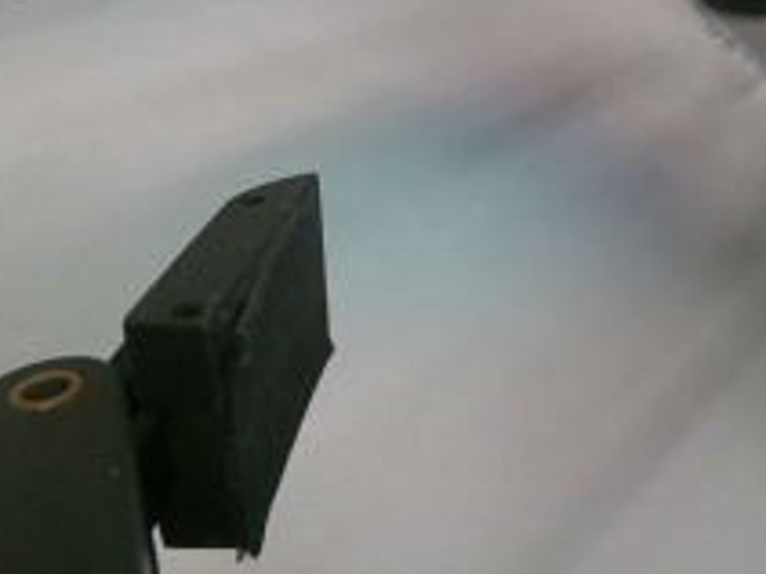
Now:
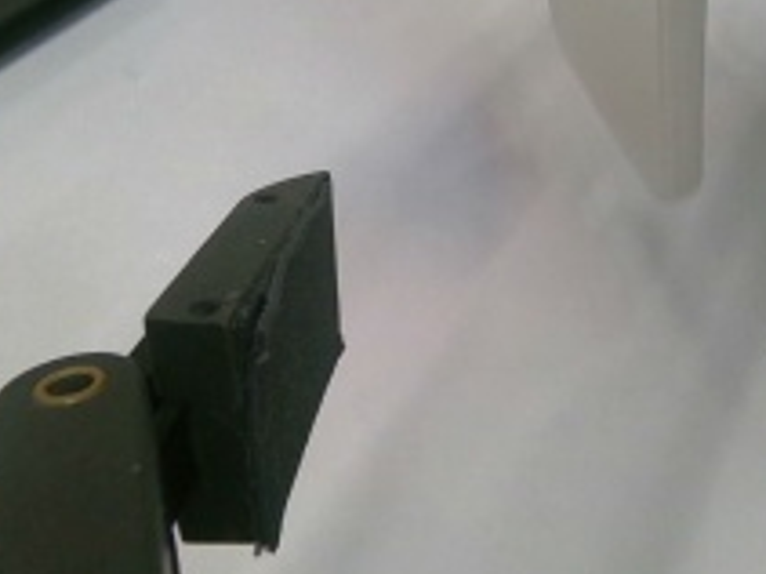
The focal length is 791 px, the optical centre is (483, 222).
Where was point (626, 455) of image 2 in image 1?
[636, 395]
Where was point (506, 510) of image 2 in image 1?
[535, 396]
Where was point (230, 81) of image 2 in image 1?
[406, 7]
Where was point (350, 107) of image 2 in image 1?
[490, 59]
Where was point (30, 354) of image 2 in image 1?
[219, 144]
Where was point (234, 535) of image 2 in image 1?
on the gripper
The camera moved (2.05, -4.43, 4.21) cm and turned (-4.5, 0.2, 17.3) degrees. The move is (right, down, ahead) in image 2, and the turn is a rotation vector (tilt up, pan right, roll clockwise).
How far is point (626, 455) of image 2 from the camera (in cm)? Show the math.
Match in image 1: (636, 395)
Lens distortion: small
Corrected for the turn = (636, 395) rotated by (4.5, -0.2, -17.3) degrees = (666, 280)
Shift in y = 280 - 455 = -175 px
Pixels from centre = 280 - 222 = 58 px
Depth = (focal length * move down - pixels from centre * move ahead) / shift = (791 * (-4.43) - 58 * 4.21) / (-175) = (-3504.13 - 244.18) / (-175) = -3748.31 / (-175) = 21.4 cm
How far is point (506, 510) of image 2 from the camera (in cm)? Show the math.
Match in image 1: (535, 396)
Lens distortion: small
Corrected for the turn = (535, 396) rotated by (4.5, -0.2, -17.3) degrees = (571, 310)
Shift in y = 310 - 510 = -200 px
Pixels from centre = 310 - 222 = 88 px
Depth = (focal length * move down - pixels from centre * move ahead) / shift = (791 * (-4.43) - 88 * 4.21) / (-200) = (-3504.13 - 370.48) / (-200) = -3874.61 / (-200) = 19.4 cm
